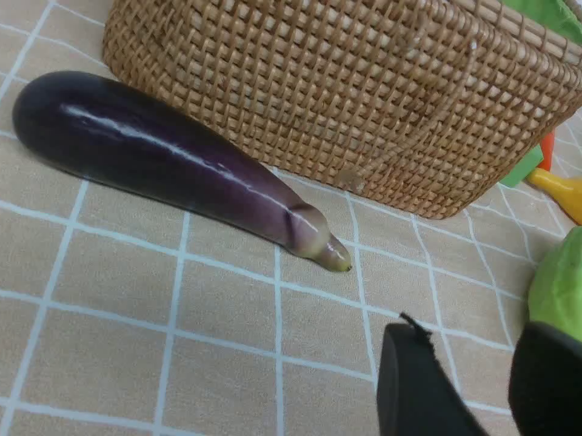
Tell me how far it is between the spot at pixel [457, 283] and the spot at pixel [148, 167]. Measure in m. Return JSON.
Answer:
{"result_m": 0.186}
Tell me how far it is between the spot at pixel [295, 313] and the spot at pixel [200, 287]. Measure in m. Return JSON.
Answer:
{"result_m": 0.045}
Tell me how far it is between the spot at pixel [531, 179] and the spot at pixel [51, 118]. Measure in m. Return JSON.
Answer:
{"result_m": 0.365}
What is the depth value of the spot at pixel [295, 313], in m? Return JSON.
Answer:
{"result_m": 0.244}
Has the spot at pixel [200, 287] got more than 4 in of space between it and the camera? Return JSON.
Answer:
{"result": true}
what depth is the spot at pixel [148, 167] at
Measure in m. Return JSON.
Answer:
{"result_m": 0.232}
